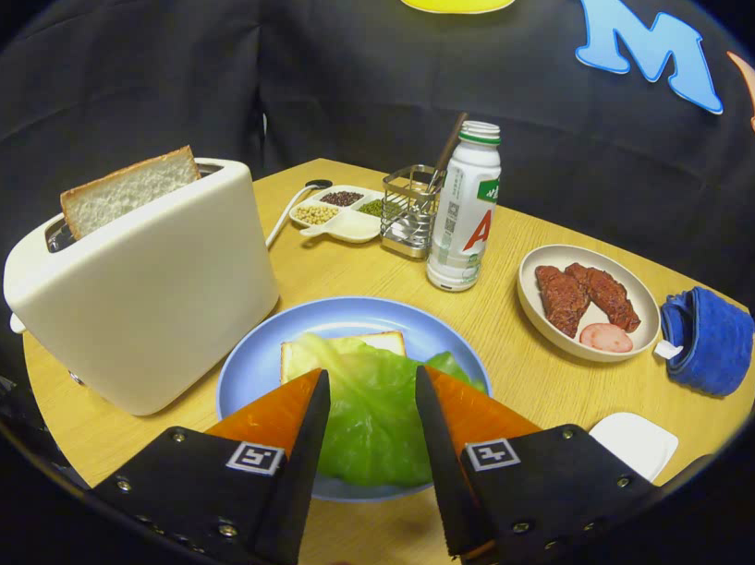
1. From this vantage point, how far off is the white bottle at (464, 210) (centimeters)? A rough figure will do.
28 cm
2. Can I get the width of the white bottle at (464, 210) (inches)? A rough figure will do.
2 in
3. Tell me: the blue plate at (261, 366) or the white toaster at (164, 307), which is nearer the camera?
The white toaster
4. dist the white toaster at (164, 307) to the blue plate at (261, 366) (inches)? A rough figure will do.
4 in
